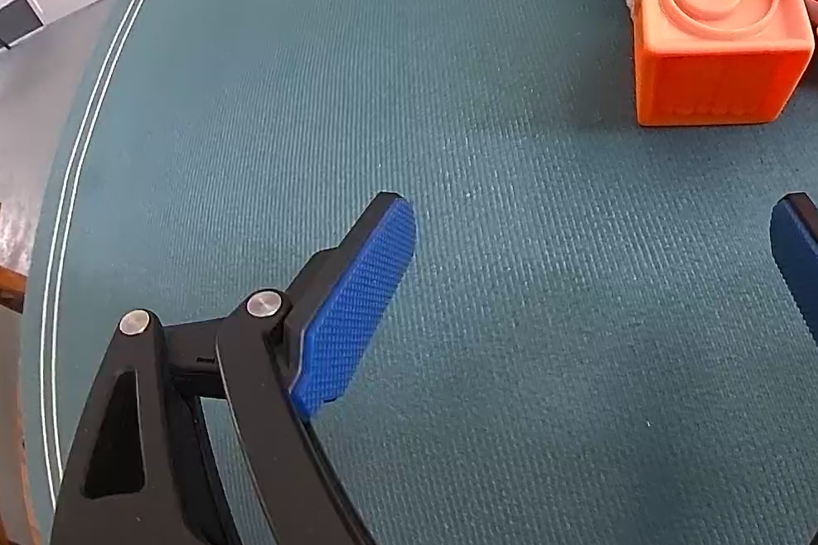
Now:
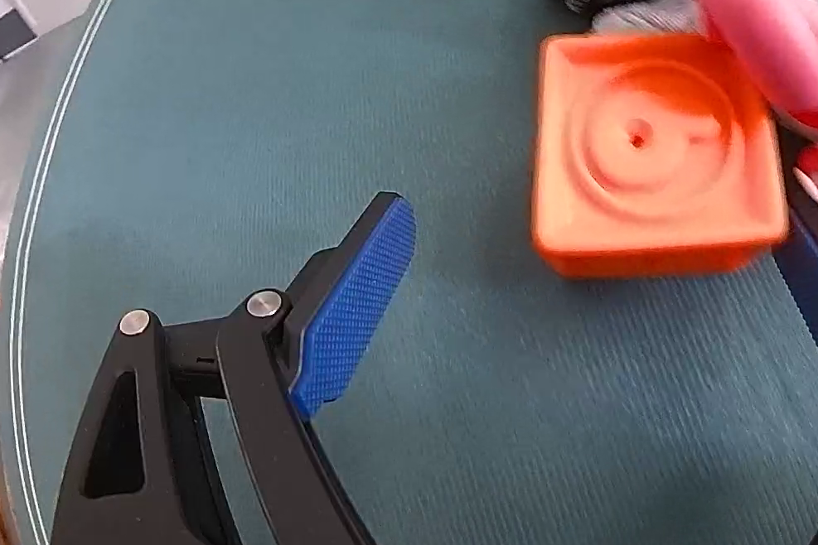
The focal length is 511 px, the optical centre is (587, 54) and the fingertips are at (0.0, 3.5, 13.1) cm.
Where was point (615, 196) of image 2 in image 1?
[697, 21]
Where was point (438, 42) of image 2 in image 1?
out of view
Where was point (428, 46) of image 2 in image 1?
out of view
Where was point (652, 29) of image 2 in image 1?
out of view
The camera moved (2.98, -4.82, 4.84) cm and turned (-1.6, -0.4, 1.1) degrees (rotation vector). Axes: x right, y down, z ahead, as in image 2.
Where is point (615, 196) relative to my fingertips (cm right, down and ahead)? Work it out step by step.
In image 1: (697, 21)
Lens distortion: small
With the camera's turn undone = (697, 21) rotated by (1.6, 0.4, -1.1) degrees = (700, 4)
Shift in y = 4 - 196 = -192 px
Pixels from centre = 4 - 54 = -50 px
Depth = (focal length * move down - pixels from centre * move ahead) / shift = (511 * (-4.82) - (-50) * 4.84) / (-192) = (-2463.02 - (-242)) / (-192) = -2221.02 / (-192) = 11.6 cm
Right of the camera = (x - centre x) * depth / focal length = (615 - 587) * 11.6 / 511 = 0.6 cm
Down from the camera = (y - centre y) * depth / focal length = (196 - 54) * 11.6 / 511 = 3.2 cm
Offset = (right, down, depth) - fingertips = (0.6, 3.2, 11.6) - (0.0, 3.5, 13.1) = (0.6, -0.3, -1.5) cm
Would the fingertips close on that exact spot? yes
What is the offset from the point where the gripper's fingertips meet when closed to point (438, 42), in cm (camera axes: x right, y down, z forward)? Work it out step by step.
In image 1: out of view, so can't triangulate
Depth by eye ≈ 21.7 cm
Right of the camera ≈ -6.6 cm
Down from the camera ≈ -0.5 cm
Offset = (right, down, depth) - fingertips = (-6.6, -0.5, 21.7) - (0.0, 3.5, 13.1) = (-6.6, -4.0, 8.6) cm
Would the fingertips close on that exact spot? no
